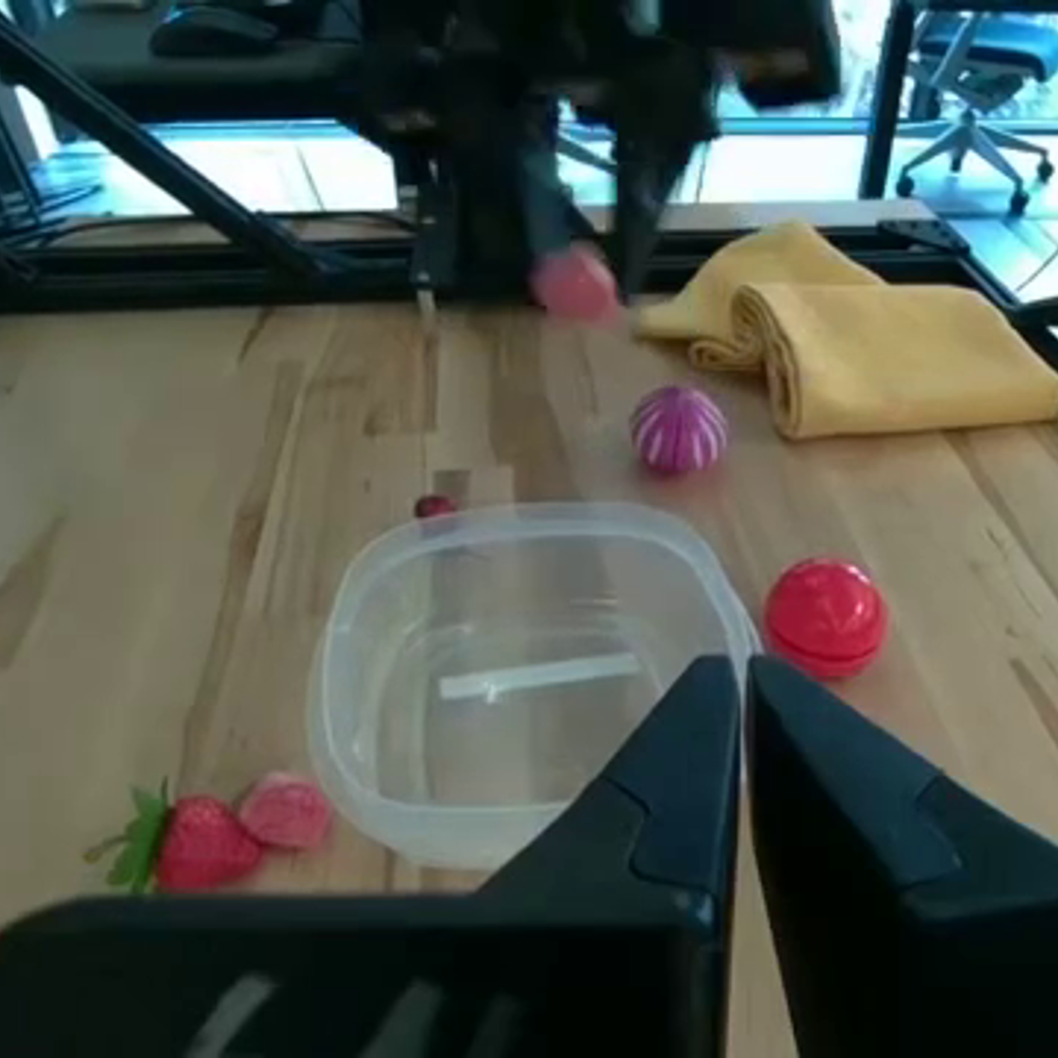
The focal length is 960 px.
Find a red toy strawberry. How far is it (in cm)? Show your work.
Pixel: (186, 839)
Edge pixels: (116, 839), (254, 839)
Size in pixels = 254 - 116 = 138 px
Physical size ≈ 4.7 cm
Distance from the camera = focal length * physical size / size in pixels = 960 * 4.7 / 138 = 32.7 cm
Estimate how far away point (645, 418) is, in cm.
55.4
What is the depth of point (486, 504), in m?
0.53
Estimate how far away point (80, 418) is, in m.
0.58
